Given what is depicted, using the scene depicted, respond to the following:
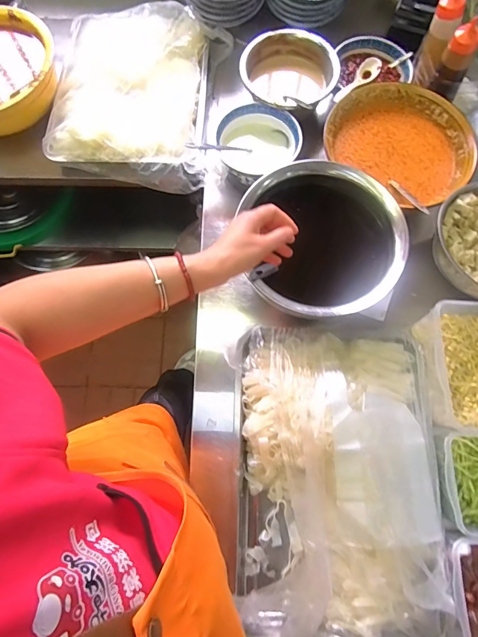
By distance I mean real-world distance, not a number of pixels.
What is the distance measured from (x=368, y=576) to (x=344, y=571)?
0.035 m

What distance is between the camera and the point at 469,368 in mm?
665

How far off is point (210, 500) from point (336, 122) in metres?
0.763

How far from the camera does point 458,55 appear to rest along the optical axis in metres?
0.693

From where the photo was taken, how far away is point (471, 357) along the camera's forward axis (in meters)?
0.665

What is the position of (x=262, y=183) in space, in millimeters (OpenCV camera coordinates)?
(41, -235, 640)

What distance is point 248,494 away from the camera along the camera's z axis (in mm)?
638

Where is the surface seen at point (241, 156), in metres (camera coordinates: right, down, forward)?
(0.006, -0.346, 0.783)

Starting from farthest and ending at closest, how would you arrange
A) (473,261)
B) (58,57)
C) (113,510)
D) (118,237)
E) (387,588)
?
(118,237) > (58,57) > (473,261) > (387,588) > (113,510)

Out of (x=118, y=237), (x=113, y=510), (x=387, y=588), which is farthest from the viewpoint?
(x=118, y=237)

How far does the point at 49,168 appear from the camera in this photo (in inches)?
37.81

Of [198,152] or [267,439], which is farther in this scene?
[198,152]

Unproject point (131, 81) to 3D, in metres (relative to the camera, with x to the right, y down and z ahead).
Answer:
(-0.235, -0.519, 0.804)

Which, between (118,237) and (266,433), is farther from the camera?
(118,237)

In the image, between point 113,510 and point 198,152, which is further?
point 198,152

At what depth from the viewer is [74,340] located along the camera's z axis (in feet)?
1.269

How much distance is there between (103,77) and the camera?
805 millimetres

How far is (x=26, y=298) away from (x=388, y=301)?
62.1cm

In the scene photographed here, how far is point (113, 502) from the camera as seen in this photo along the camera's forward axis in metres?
0.242

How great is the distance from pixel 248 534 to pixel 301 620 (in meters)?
0.142

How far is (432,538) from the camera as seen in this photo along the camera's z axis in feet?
1.875

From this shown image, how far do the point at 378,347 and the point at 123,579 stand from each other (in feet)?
1.846

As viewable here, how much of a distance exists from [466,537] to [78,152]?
987 millimetres
